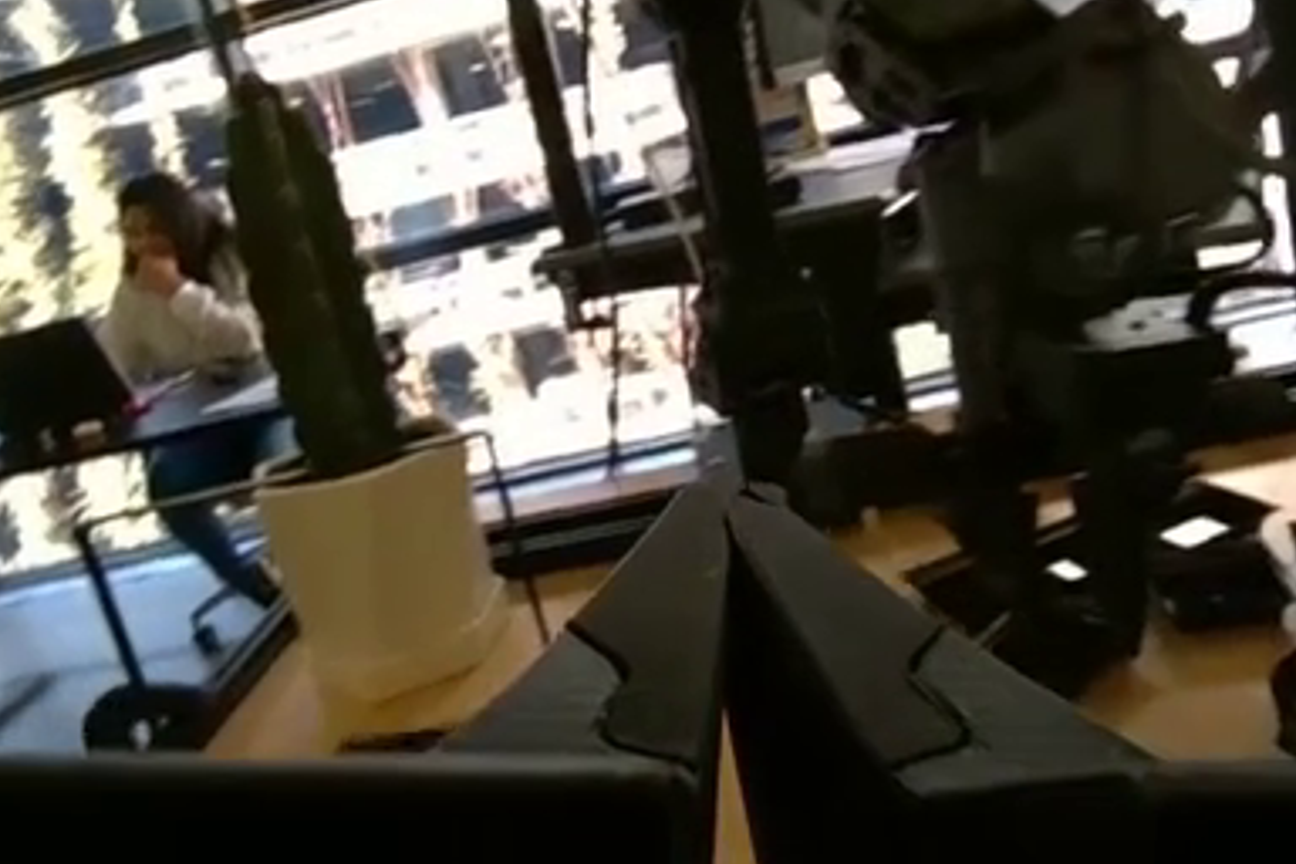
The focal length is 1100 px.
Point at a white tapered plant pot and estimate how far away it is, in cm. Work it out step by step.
Pixel: (379, 541)
Endpoints: (286, 593), (485, 539)
Apparent size = √((485 − 286)² + (593 − 539)²) = 206 px
Actual size ≈ 12.3 cm
Distance = focal length × actual size / apparent size = 1100 × 12.3 / 206 = 65.7 cm
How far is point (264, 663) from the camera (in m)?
0.744
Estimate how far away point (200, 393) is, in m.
2.308
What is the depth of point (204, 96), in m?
3.375
